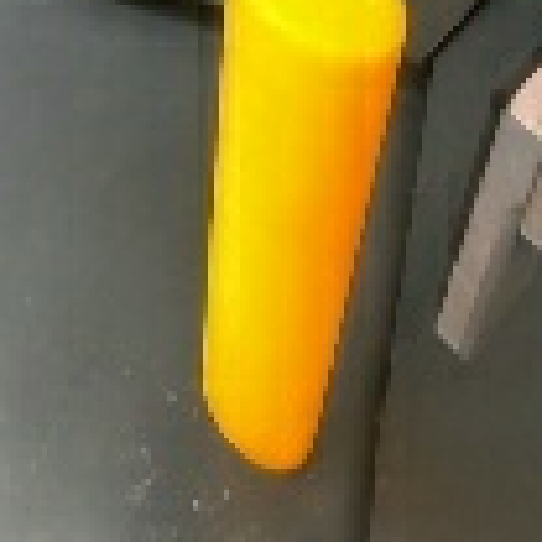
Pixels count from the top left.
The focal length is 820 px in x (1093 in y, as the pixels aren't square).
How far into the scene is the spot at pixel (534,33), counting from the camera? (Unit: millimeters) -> 241 mm.
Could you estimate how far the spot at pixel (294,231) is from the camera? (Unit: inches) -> 6.0 in.
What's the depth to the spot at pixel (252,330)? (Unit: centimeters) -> 17.3 cm.
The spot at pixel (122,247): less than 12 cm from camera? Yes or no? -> No.
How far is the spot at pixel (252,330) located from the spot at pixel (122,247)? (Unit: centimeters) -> 7.3 cm.
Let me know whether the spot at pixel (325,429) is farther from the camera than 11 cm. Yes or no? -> Yes.
